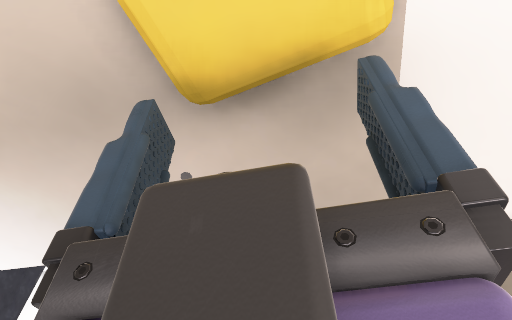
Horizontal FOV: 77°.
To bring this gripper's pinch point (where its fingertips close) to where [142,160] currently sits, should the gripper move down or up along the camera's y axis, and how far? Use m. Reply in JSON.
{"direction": "down", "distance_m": 0.027}

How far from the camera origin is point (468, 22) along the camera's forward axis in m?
0.190

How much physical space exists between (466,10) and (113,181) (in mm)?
210

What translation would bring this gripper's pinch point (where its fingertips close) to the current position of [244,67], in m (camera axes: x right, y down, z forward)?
(-0.007, -0.023, 0.017)

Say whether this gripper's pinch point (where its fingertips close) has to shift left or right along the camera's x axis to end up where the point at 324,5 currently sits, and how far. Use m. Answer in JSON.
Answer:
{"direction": "right", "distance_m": 0.032}

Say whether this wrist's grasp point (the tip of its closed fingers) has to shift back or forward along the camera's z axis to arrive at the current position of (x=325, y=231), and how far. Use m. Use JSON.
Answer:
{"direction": "back", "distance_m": 0.086}

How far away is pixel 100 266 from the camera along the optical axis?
0.075 meters

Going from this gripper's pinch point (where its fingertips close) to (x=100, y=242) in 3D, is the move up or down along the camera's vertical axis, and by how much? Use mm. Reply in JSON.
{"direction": "down", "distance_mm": 48}

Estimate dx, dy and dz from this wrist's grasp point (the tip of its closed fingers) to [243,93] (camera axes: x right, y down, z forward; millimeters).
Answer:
(-10, -19, 68)

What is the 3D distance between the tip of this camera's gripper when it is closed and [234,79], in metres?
0.031

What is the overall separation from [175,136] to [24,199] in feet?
0.565

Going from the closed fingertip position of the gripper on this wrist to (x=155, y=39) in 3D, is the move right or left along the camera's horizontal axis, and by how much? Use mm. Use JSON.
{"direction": "left", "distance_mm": 53}

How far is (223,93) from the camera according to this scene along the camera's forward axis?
186 millimetres

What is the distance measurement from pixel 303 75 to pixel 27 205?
0.936ft

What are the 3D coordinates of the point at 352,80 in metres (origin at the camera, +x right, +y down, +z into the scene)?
(0.065, -0.054, 0.217)

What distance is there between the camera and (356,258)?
0.210ft

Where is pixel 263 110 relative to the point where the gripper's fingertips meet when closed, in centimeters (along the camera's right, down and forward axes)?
(0.5, -0.9, 7.7)

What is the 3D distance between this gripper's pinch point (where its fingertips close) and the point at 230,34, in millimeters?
39

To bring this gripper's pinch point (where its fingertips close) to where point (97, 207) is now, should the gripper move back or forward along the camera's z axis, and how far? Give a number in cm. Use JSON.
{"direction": "back", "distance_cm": 5.2}

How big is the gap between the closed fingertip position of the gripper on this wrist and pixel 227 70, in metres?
0.033
